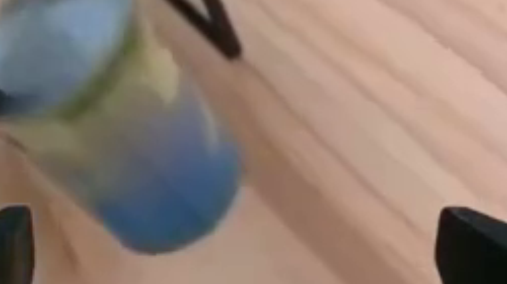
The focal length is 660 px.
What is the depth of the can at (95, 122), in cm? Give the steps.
Actual span ≈ 5.9 cm
Endpoints: (36, 163), (179, 67)
Span in the image = sqrt((179 - 36)^2 + (163 - 67)^2) = 172 px
Depth = focal length * actual span / span in the image = 660 * 5.9 / 172 = 22.6 cm
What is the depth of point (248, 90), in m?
0.430
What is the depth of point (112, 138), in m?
0.219
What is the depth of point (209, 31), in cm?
46.3
